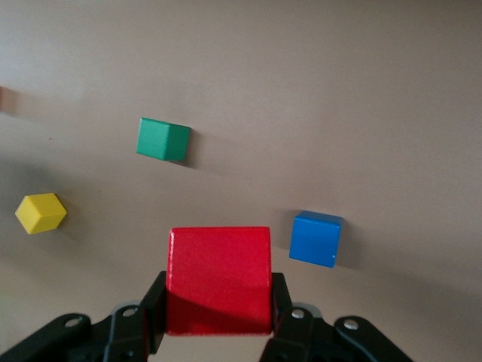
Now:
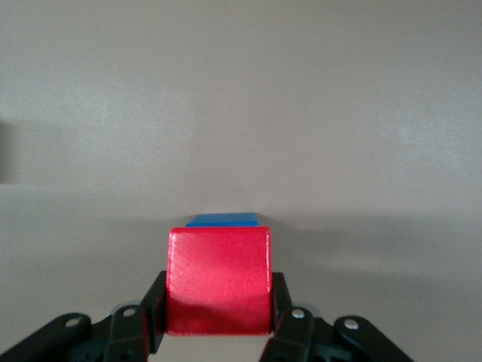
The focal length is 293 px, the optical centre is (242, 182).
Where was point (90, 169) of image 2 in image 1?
[243, 168]
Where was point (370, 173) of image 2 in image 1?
[438, 206]
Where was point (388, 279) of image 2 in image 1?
[437, 286]
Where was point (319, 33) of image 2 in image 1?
[416, 97]
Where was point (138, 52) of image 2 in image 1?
[284, 98]
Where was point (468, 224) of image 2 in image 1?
out of view
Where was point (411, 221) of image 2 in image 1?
[466, 248]
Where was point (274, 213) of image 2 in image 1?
[357, 219]
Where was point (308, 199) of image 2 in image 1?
[384, 214]
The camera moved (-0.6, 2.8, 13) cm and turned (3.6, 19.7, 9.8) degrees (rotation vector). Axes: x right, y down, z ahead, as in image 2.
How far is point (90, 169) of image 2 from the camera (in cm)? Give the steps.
Same point in image 1: (243, 168)
Lens distortion: small
Without the rotation = (243, 168) rotated by (-3.6, -19.7, -9.8) degrees = (138, 195)
Shift in x = 138 − 90 = 48 px
Pixels from centre = 138 − 242 = -104 px
Depth = (focal length × move right − pixels from centre × move ahead) / shift = (293 × (-0.6) − (-104) × 13) / 48 = (-175.8 − (-1352)) / 48 = 1176.2 / 48 = 24.5 cm
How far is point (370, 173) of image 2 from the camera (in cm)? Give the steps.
Same point in image 1: (438, 206)
Lens distortion: small
Without the rotation = (438, 206) rotated by (-3.6, -19.7, -9.8) degrees = (319, 199)
Shift in x = 319 − 370 = -51 px
Pixels from centre = 319 − 242 = 77 px
Depth = (focal length × move right − pixels from centre × move ahead) / shift = (293 × (-0.6) − 77 × 13) / (-51) = (-175.8 − 1001) / (-51) = -1176.8 / (-51) = 23.1 cm
